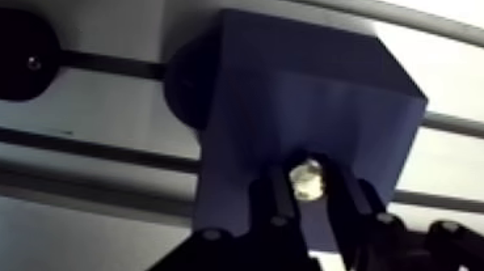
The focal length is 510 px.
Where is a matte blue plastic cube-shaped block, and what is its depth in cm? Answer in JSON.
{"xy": [314, 92], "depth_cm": 16.9}
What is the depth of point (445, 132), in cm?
25.3
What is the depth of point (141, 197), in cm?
27.7
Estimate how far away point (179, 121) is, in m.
0.236
